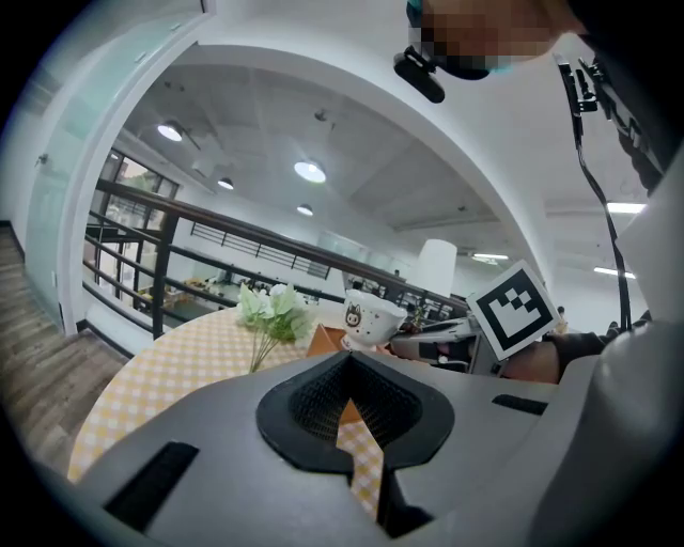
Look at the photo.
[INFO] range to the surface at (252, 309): 27.5 centimeters
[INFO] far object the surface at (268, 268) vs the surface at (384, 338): the surface at (268, 268)
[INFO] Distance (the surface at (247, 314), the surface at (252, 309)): 1.5 centimeters
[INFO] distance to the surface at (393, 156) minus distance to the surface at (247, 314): 234.9 centimeters
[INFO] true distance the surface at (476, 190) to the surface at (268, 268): 591.9 centimeters
